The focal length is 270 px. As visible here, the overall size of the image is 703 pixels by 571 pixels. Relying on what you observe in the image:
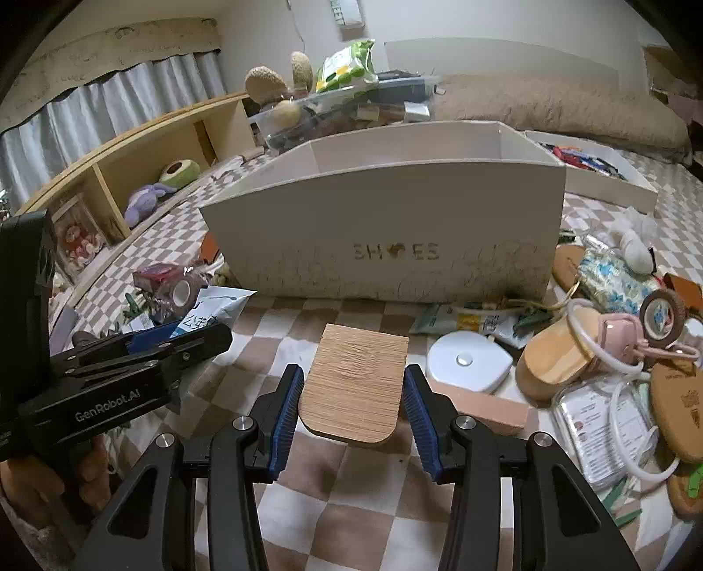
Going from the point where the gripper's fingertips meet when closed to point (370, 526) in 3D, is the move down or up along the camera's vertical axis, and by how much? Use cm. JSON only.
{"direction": "down", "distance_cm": 8.0}

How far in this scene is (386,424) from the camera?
10.0 centimetres

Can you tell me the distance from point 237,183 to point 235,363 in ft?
0.651

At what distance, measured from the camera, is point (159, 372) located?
89 millimetres

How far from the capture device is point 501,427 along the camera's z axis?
0.121 meters

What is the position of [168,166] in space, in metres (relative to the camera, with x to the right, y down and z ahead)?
(-0.702, -0.513, 0.750)

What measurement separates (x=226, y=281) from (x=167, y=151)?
98.6 centimetres

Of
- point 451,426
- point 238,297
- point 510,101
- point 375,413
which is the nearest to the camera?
point 451,426

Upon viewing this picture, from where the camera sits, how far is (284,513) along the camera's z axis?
117 mm

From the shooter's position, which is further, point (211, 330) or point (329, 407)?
point (211, 330)

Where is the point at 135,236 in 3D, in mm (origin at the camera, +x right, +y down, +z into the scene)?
(-603, -181, 555)

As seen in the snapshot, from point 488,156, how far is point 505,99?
0.628 m

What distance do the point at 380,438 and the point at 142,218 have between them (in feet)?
2.939

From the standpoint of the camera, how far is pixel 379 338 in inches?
5.06

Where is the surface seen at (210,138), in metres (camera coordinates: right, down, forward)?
(-0.670, -0.764, 0.968)

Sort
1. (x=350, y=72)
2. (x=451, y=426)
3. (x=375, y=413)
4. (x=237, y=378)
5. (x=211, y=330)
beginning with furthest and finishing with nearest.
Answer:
(x=350, y=72) → (x=237, y=378) → (x=211, y=330) → (x=375, y=413) → (x=451, y=426)

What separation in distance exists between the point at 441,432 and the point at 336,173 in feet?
0.519

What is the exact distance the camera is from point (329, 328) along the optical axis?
133 mm

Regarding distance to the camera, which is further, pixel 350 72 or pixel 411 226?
pixel 350 72

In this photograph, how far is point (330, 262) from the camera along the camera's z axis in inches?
8.67

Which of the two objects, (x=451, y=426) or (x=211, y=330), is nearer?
(x=451, y=426)

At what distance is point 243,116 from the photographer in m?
0.871

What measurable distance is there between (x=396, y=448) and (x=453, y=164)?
0.169 m

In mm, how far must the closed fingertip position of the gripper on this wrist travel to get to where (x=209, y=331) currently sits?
88

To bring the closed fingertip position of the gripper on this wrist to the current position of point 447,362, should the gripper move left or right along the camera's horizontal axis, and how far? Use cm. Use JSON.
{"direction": "right", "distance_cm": 6.0}

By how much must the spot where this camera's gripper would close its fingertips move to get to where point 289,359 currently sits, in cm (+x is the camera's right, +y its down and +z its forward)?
(-5.2, 0.9, 7.8)

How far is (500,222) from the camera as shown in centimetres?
15.1
